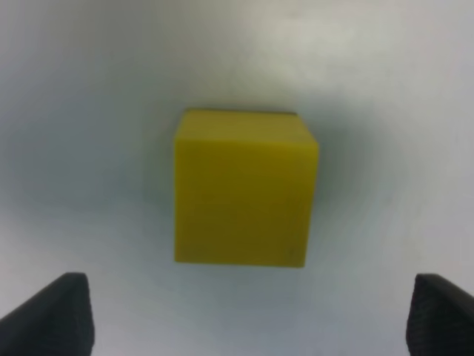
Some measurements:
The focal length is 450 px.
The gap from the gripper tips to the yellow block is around 34 mm.
